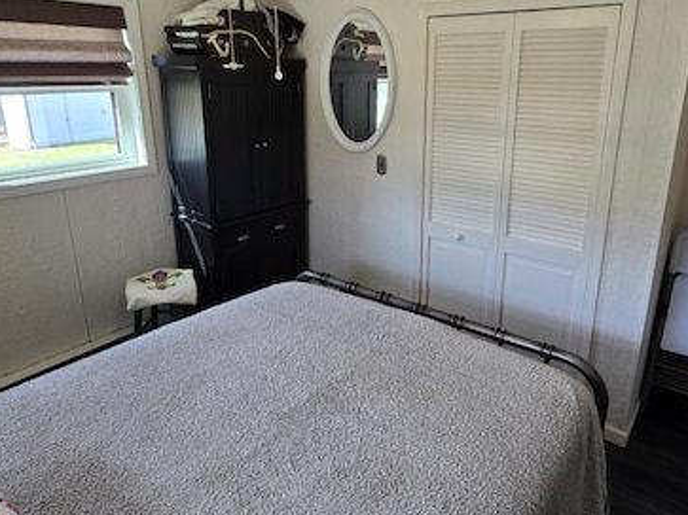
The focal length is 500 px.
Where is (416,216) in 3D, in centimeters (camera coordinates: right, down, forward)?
(43, -25, 289)

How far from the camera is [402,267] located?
3063mm

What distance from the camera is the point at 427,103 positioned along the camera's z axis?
2636mm

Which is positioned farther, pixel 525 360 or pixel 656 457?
pixel 656 457

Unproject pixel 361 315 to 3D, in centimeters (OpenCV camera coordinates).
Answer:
(8, 23, 206)

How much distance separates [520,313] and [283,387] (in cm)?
148

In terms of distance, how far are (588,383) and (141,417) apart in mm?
1473

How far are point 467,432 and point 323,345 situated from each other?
64 cm

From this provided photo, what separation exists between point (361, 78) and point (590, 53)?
1.31 m

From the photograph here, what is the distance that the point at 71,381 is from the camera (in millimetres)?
1716

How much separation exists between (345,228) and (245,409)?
189 centimetres

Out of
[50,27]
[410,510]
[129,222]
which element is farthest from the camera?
[129,222]

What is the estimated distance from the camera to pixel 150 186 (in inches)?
125

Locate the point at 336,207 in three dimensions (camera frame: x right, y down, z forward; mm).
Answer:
(-33, -341, 3306)

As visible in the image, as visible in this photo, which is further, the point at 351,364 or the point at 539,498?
the point at 351,364

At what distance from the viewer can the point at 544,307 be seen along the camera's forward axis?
2500mm

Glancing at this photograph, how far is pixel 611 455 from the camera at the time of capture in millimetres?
2282

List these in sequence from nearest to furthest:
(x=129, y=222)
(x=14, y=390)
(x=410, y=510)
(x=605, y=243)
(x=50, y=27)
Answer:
1. (x=410, y=510)
2. (x=14, y=390)
3. (x=605, y=243)
4. (x=50, y=27)
5. (x=129, y=222)

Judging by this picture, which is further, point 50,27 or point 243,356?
point 50,27

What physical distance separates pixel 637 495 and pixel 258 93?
2.77m

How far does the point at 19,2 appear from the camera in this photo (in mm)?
2484

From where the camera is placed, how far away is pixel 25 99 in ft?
8.86

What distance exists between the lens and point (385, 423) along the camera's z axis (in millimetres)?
1466
